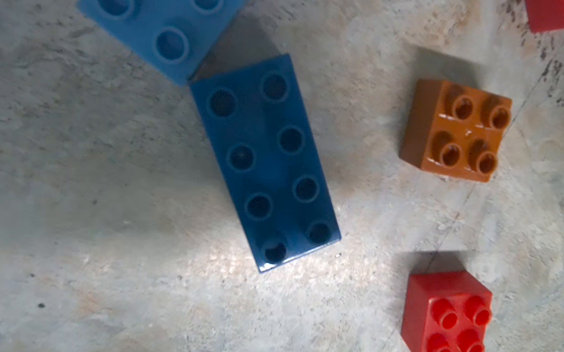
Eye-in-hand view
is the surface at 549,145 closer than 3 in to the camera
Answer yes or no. no
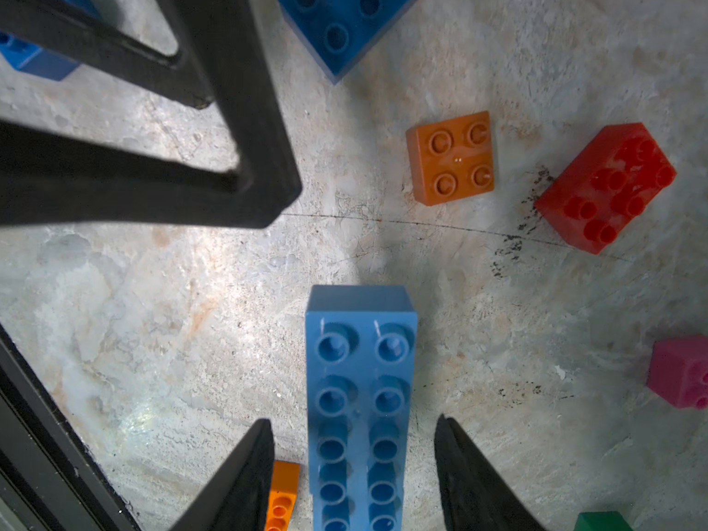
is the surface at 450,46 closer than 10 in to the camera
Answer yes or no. yes
